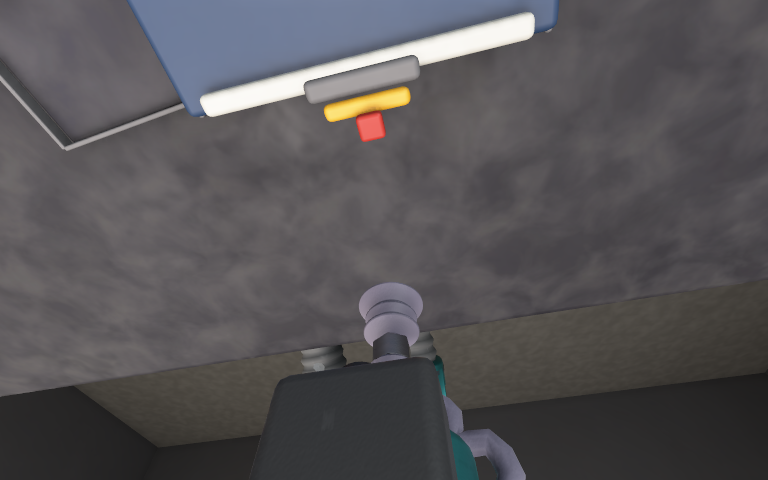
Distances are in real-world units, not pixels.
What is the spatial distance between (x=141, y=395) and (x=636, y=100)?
2.287 metres

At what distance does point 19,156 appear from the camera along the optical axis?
242mm

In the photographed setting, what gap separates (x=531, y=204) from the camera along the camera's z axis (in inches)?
10.62

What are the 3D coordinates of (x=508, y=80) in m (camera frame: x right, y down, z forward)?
(0.079, -0.101, 0.216)

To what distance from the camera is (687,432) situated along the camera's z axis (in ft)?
5.224

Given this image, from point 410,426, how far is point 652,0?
0.261m

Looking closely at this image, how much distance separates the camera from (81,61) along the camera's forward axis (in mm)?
202

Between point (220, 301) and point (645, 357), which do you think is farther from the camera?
point (645, 357)

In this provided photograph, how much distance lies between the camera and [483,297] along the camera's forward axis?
330 millimetres

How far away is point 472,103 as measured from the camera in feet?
0.735

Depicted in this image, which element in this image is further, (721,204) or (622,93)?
(721,204)

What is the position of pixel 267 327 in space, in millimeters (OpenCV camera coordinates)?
(-120, 90, 352)

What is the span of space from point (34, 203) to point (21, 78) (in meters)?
0.103

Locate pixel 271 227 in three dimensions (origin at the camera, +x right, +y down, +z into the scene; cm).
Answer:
(-9.2, -1.0, 28.0)

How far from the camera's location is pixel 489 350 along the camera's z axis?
62.37 inches

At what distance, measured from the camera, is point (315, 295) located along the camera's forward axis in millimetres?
326

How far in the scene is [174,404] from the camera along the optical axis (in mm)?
1827

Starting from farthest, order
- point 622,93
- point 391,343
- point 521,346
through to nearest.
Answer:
point 521,346 → point 622,93 → point 391,343

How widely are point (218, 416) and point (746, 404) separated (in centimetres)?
267.5

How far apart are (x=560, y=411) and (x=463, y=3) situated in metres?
2.114

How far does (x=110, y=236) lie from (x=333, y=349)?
467 mm

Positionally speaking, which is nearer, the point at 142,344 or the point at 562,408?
the point at 142,344

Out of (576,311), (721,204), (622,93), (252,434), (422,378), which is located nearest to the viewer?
(422,378)
